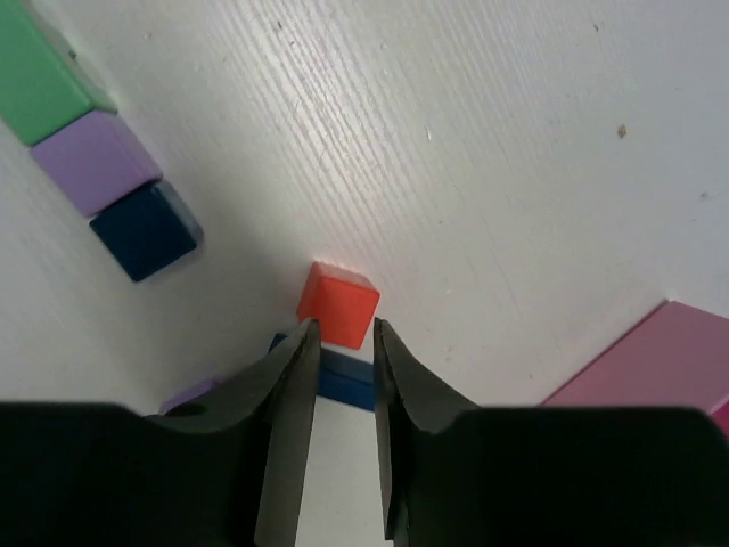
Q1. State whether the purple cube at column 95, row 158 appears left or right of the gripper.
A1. left

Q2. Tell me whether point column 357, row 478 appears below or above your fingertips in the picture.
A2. below

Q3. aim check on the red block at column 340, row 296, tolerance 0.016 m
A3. no

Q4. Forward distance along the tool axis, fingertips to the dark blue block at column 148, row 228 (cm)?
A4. 4.3 cm

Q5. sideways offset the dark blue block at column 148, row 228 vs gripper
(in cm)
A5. left: 7.9 cm

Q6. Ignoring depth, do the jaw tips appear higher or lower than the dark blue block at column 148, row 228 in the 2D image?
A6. lower

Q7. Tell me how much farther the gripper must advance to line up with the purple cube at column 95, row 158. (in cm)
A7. 5.6 cm

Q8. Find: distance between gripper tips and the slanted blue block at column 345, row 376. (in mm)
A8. 68 mm

